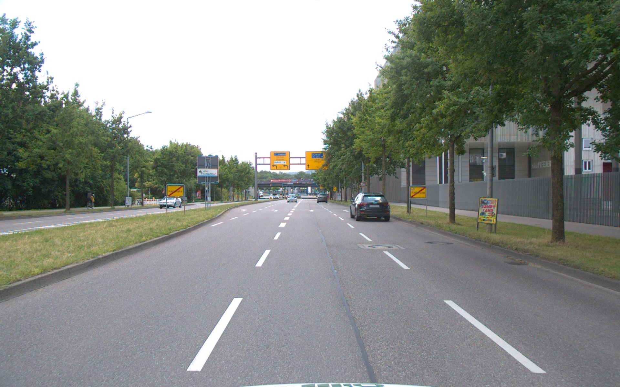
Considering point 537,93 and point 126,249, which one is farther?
point 537,93

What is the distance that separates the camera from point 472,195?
41.2 meters

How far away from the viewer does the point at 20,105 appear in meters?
31.4

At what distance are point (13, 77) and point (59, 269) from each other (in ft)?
99.1

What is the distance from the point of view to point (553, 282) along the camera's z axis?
8562 mm

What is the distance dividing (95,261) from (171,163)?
6501 centimetres

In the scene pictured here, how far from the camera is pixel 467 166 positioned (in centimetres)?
7246

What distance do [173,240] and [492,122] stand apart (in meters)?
10.8

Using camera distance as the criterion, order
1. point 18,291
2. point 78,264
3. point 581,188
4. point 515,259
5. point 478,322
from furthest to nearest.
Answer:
point 581,188, point 515,259, point 78,264, point 18,291, point 478,322

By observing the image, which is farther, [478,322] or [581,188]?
[581,188]

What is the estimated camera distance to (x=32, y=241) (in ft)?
43.4

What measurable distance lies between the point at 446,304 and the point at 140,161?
6021cm

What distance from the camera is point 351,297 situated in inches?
291

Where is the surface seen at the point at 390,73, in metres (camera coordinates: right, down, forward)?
(3.35, -4.98, 23.23)

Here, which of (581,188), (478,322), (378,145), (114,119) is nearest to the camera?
(478,322)

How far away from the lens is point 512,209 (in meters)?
33.4

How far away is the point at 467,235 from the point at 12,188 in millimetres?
45610

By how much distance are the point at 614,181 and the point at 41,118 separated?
1216 inches

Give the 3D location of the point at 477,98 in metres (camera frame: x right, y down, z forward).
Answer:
(5.29, -2.87, 16.99)

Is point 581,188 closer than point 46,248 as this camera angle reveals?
No

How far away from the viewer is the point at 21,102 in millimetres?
33862

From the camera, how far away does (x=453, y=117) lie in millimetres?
20440

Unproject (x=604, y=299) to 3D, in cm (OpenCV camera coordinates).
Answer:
(419, 150, 753)
